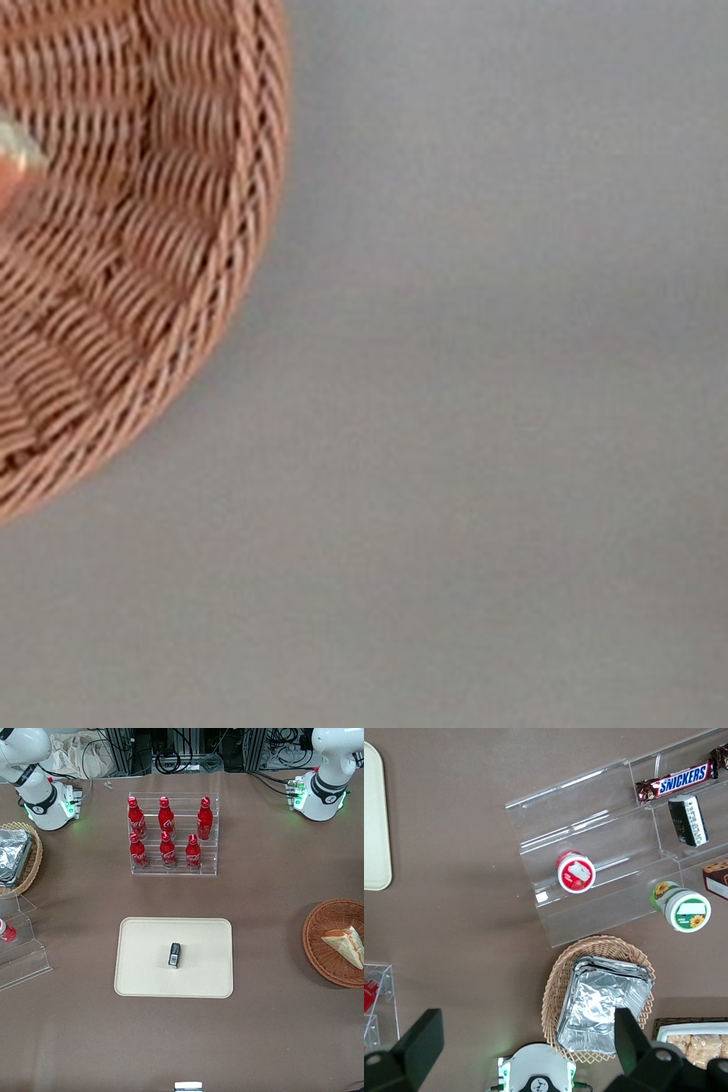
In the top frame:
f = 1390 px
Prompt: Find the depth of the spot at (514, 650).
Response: About 602 millimeters.

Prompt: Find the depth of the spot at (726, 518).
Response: About 607 millimeters.

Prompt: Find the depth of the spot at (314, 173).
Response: About 500 millimeters.

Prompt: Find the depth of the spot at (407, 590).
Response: About 577 millimeters.

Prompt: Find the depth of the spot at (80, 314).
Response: About 467 millimeters.

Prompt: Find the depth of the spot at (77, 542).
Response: About 526 millimeters.

